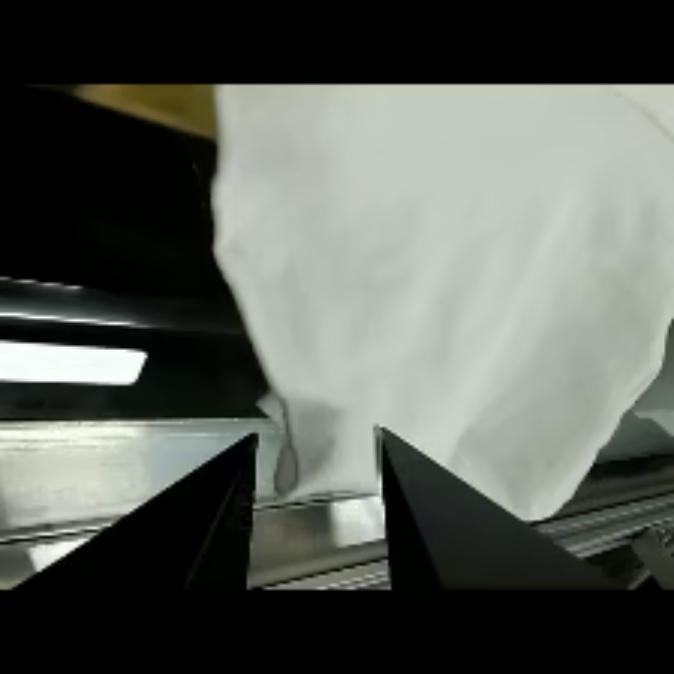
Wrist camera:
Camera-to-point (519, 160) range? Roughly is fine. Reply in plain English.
The image puts point (519, 160) at a depth of 0.24 meters.
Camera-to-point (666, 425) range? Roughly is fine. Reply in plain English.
The image puts point (666, 425) at a depth of 0.43 meters.
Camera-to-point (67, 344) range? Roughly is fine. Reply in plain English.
The image puts point (67, 344) at a depth of 0.18 meters.
